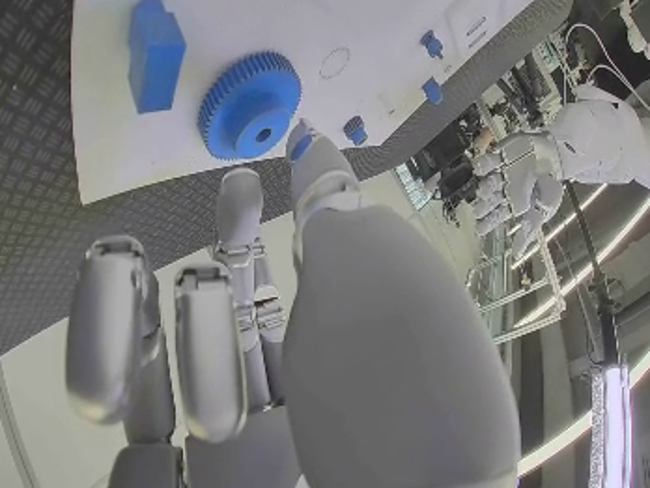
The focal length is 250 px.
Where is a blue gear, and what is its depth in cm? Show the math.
Position in the image: (256, 100)
Opposite edges: (209, 149), (292, 65)
Apparent size = √((292 - 209)² + (149 - 65)²) = 118 px
Actual size ≈ 5.3 cm
Distance = focal length × actual size / apparent size = 250 × 5.3 / 118 = 11.2 cm
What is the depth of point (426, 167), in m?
1.68
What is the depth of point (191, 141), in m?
0.12
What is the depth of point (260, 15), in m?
0.09
